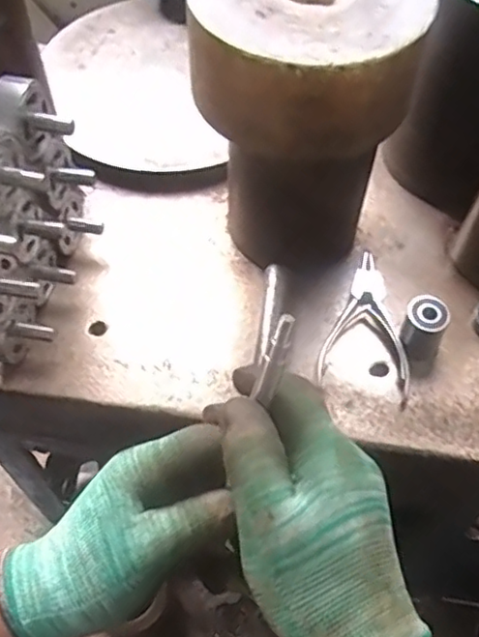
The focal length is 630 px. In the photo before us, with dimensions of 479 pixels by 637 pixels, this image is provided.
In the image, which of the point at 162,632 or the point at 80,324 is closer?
the point at 80,324

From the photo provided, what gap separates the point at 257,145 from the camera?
1.344ft

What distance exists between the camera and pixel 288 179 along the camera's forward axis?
1.589 feet

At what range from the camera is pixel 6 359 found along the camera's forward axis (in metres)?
0.469

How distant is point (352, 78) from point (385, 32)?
0.031 meters

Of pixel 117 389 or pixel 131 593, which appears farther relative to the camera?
pixel 117 389

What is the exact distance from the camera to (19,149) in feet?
1.425

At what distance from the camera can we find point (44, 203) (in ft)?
1.555

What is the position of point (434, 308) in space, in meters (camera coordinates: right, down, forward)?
(0.147, -0.007, 0.475)

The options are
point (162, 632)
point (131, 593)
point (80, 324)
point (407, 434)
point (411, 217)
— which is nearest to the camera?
point (131, 593)

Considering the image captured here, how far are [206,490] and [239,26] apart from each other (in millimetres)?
258

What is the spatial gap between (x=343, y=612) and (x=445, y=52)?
41.9cm

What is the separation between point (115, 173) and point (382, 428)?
12.77 inches

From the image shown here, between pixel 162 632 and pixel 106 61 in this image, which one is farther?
pixel 162 632

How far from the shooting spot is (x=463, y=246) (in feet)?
1.750

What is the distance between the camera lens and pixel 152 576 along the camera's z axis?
31.9cm

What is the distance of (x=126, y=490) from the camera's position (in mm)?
330

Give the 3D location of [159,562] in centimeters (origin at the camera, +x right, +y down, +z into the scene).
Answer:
(-4.1, 12.5, 31.9)

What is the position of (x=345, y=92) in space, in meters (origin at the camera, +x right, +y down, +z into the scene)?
(0.060, -0.126, 0.361)

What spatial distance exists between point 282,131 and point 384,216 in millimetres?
216

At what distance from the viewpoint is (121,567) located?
311 millimetres

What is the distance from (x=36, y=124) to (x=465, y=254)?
34.9 cm

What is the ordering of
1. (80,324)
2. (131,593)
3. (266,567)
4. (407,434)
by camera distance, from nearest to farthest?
(266,567), (131,593), (407,434), (80,324)
